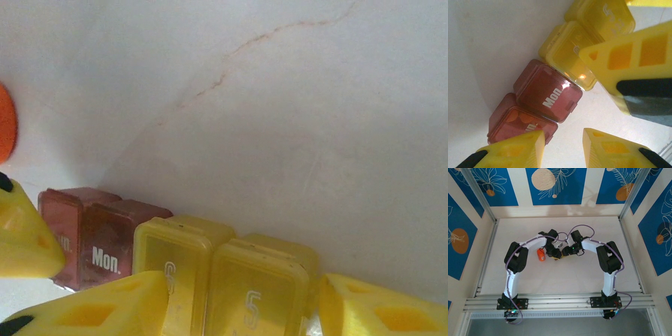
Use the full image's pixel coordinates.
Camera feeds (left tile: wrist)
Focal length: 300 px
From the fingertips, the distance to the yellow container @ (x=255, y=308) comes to 1.2 cm.
